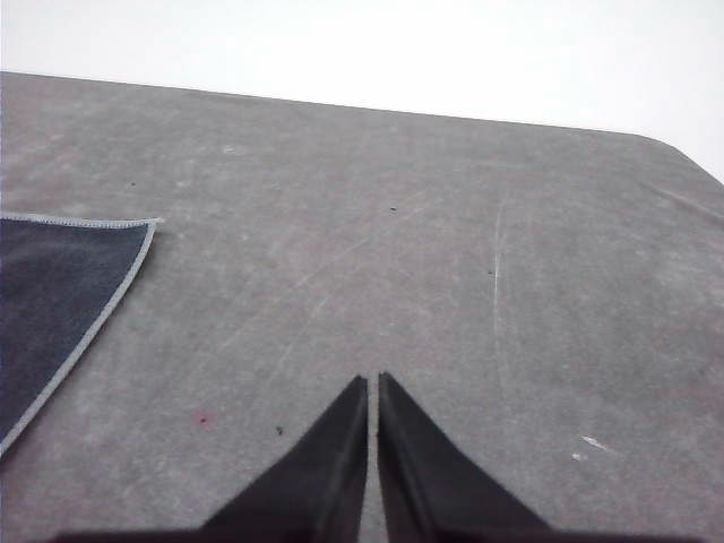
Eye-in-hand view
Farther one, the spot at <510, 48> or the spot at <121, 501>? the spot at <510, 48>
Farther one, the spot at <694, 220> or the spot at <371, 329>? the spot at <694, 220>
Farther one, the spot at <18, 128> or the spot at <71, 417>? the spot at <18, 128>
